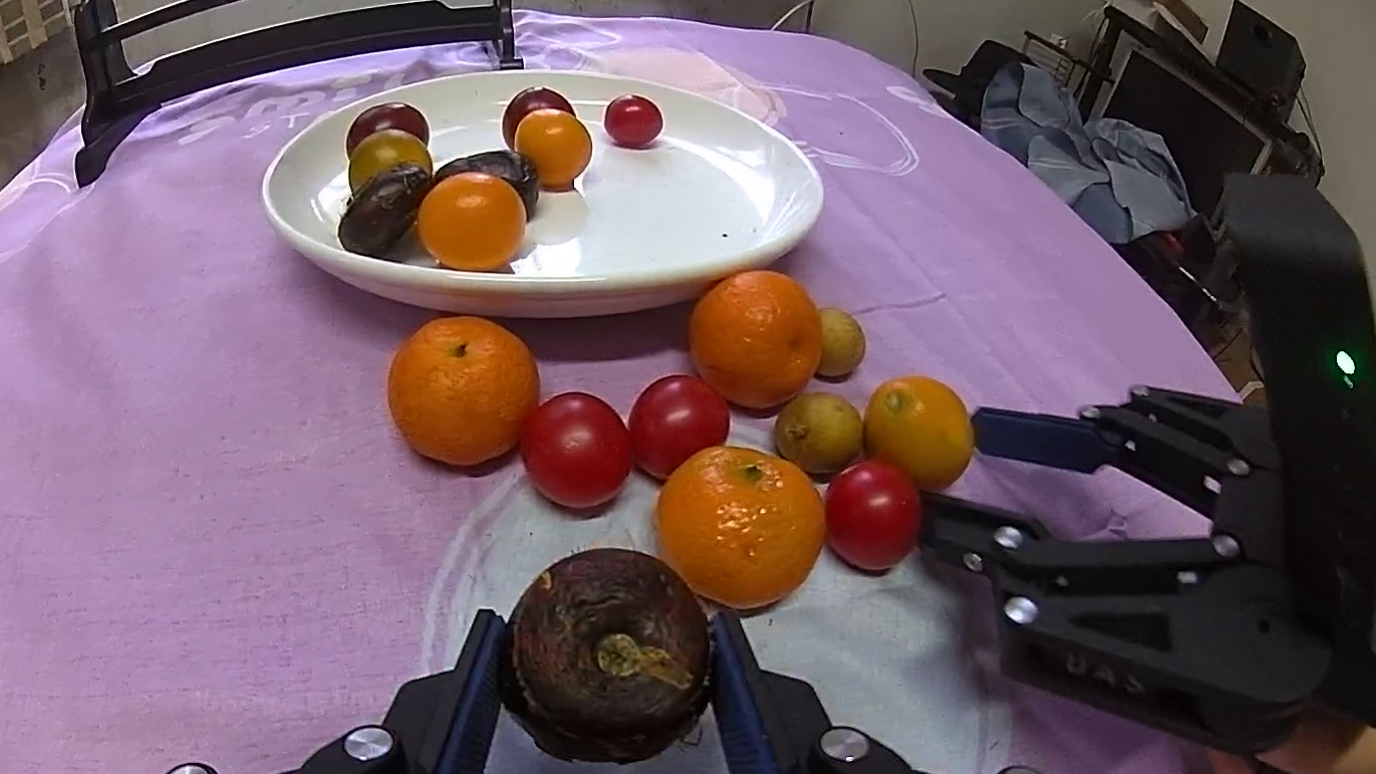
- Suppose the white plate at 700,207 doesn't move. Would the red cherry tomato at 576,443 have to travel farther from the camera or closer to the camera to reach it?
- farther
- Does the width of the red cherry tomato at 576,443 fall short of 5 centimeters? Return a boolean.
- true
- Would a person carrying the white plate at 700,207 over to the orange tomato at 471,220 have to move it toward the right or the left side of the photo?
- left
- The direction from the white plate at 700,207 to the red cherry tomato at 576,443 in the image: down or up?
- down
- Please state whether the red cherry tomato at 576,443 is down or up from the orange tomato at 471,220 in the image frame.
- down
